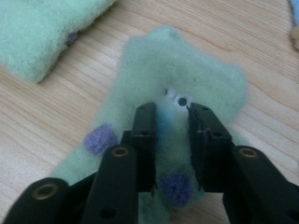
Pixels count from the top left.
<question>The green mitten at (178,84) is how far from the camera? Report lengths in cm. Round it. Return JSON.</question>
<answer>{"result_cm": 9}</answer>
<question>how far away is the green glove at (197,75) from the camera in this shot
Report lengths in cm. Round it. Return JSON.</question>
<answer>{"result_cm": 9}</answer>
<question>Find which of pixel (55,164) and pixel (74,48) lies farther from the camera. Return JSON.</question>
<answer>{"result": "pixel (74,48)"}</answer>
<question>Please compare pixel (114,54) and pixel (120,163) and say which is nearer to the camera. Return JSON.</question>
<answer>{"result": "pixel (120,163)"}</answer>
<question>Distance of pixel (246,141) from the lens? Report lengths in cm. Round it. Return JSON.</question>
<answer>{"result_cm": 12}</answer>
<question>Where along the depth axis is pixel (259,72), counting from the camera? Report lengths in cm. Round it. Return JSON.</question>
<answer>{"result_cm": 13}</answer>
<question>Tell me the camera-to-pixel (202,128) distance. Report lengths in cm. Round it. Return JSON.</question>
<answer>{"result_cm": 7}</answer>
